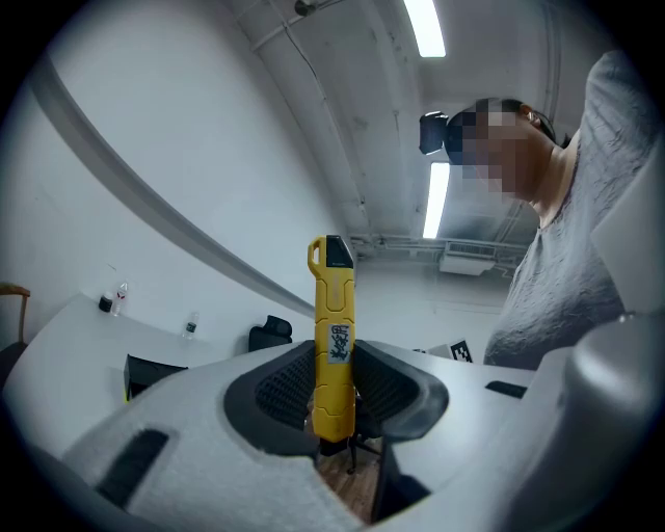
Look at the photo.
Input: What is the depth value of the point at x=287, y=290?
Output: 5.5 feet.
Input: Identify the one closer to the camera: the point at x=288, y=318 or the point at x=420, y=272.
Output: The point at x=288, y=318.
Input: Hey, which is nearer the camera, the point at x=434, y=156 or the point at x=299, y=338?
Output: The point at x=434, y=156.
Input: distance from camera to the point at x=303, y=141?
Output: 5.3 feet.
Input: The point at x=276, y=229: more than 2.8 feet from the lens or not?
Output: Yep.
